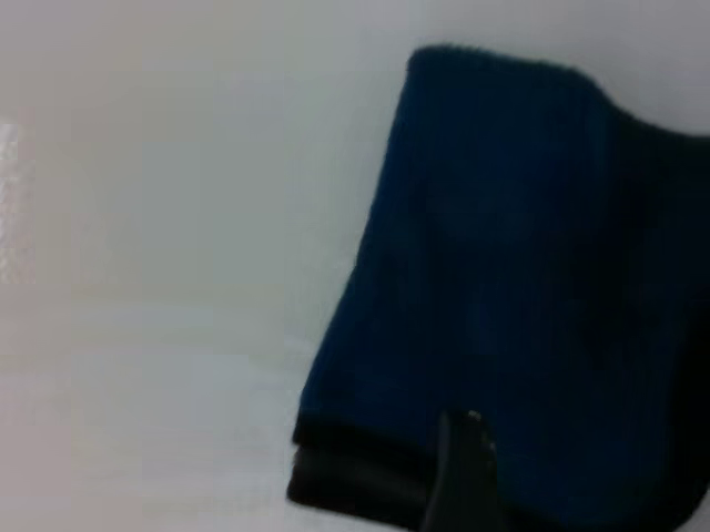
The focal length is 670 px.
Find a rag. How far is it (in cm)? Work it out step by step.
Position in the image: (521, 277)
Edge pixels: (498, 475), (581, 76)
Size in the image = √((581 − 498)² + (475 − 76)²) = 408 px
True size ≈ 10.4 cm
Depth = focal length × true size / size in the image = 670 × 10.4 / 408 = 17.1 cm
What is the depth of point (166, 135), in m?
0.192
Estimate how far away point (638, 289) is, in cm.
17.6
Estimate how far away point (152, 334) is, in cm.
19.2
